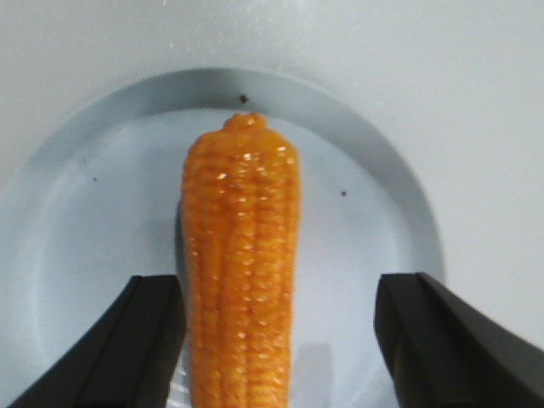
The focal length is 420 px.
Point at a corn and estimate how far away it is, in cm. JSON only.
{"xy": [240, 195], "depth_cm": 13.6}
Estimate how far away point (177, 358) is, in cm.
10.5
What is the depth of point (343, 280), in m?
0.19
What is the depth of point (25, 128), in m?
0.17
